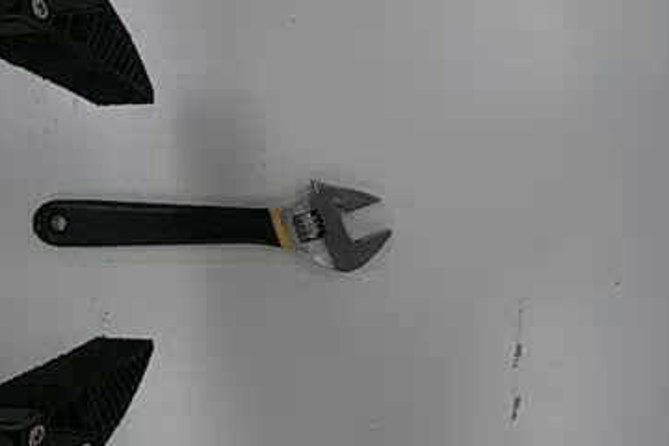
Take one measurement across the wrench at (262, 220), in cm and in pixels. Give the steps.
True span ≈ 18.6 cm
Edges: (50, 201), (391, 232)
Span in pixels = sqrt((391 - 50)^2 + (232 - 201)^2) = 342 px
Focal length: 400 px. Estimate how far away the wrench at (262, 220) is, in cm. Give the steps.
Distance from the camera = focal length * true span / span in pixels = 400 * 18.6 / 342 = 21.8 cm
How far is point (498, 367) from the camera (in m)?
0.26
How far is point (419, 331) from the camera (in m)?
0.25
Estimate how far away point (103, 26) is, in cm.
16.5
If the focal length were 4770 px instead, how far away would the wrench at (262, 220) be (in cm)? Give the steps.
Distance from the camera = focal length * true span / span in pixels = 4770 * 18.6 / 342 = 259.4 cm
